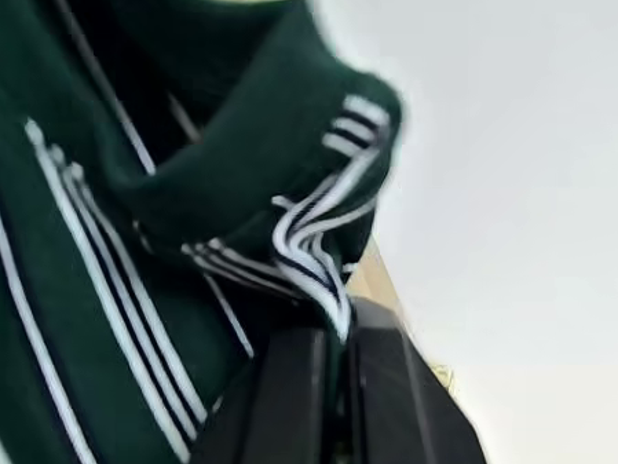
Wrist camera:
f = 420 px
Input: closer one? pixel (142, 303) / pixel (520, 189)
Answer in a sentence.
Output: It's pixel (142, 303).
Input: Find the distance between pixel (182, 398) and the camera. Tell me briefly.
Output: 8.8 cm.
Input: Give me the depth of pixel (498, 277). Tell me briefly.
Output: Maybe 50.5 cm.
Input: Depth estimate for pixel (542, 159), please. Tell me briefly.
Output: 48.6 cm or so.
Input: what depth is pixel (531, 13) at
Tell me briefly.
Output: Maybe 48.9 cm.
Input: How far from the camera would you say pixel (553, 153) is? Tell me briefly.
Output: Approximately 48.2 cm.
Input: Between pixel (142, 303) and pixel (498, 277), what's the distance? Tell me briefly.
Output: approx 49.0 cm
